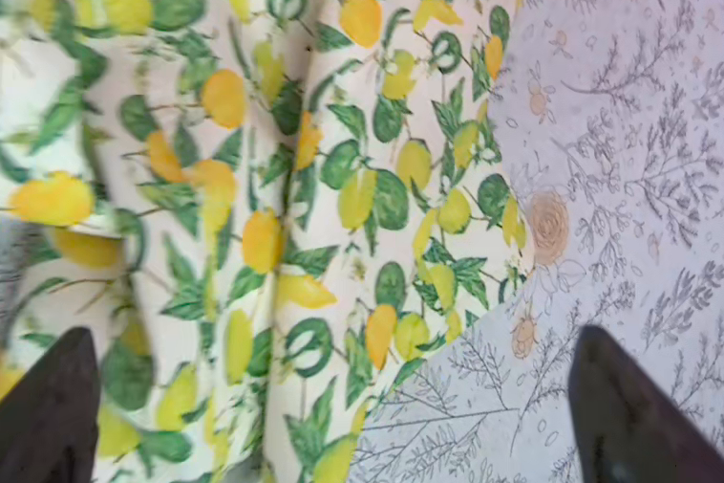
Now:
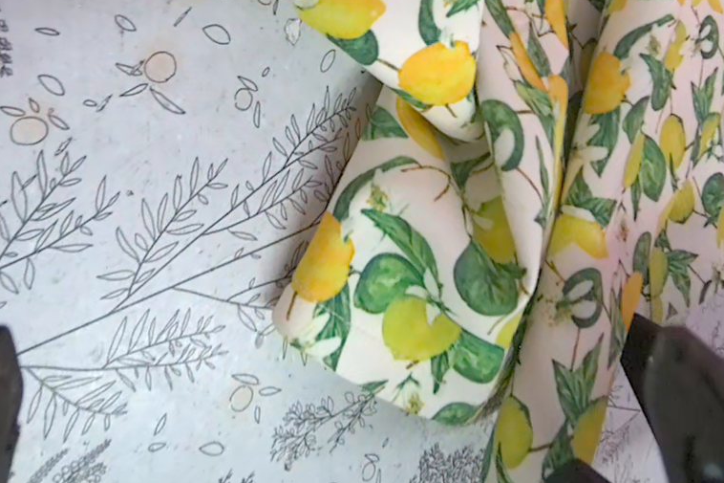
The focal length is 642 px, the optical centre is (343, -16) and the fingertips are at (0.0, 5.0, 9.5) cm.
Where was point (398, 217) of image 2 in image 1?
[57, 335]
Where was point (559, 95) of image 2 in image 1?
[220, 174]
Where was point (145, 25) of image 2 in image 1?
out of view
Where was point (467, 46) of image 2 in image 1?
[66, 172]
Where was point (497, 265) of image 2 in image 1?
[141, 360]
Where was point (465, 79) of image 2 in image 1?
[81, 199]
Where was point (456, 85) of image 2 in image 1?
[73, 207]
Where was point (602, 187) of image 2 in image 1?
[311, 239]
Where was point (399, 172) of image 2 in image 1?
[48, 294]
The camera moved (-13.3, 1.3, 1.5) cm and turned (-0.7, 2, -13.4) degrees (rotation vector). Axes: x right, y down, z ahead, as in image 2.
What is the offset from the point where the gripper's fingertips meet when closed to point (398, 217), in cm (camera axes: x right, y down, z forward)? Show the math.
Match in image 1: (57, 335)
Lens distortion: small
Corrected for the turn = (57, 335) rotated by (0.7, -2, 13.4) degrees = (-42, 252)
Parallax in x = -42 - 398 = -440 px
Pixels from centre = -42 - 343 = -385 px
Depth = (focal length * move right - pixels from centre * move ahead) / parallax = (642 * (-13.3) - (-385) * 1.5) / (-440) = (-8538.6 - (-577.5)) / (-440) = -7961.1 / (-440) = 18.1 cm
Right of the camera: about 1.6 cm
Down from the camera: about 6.2 cm
Offset = (right, down, depth) - fingertips = (1.6, 6.2, 18.1) - (0.0, 5.0, 9.5) = (1.6, 1.2, 8.6) cm
If I closed now, would that point be between the fingertips? no
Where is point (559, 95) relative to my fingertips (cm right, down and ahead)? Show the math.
Match in image 1: (220, 174)
Lens distortion: small
Corrected for the turn = (220, 174) rotated by (0.7, -2, 13.4) degrees = (157, 131)
Parallax in x = 157 - 559 = -402 px
Pixels from centre = 157 - 343 = -186 px
Depth = (focal length * move right - pixels from centre * move ahead) / parallax = (642 * (-13.3) - (-186) * 1.5) / (-402) = (-8538.6 - (-279)) / (-402) = -8259.6 / (-402) = 20.5 cm
Right of the camera: about 6.9 cm
Down from the camera: about 3.3 cm
Offset = (right, down, depth) - fingertips = (6.9, 3.3, 20.5) - (0.0, 5.0, 9.5) = (6.9, -1.7, 11.0) cm
If I closed now, would that point be between the fingertips? no
